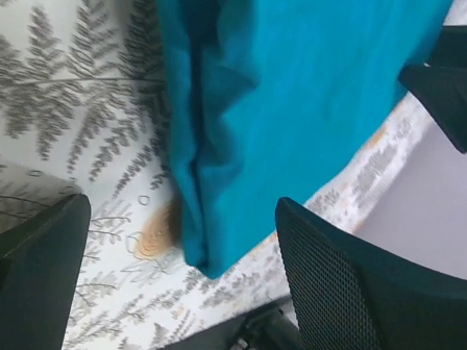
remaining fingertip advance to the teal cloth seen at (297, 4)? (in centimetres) 3.5
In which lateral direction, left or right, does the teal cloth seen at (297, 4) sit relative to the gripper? right
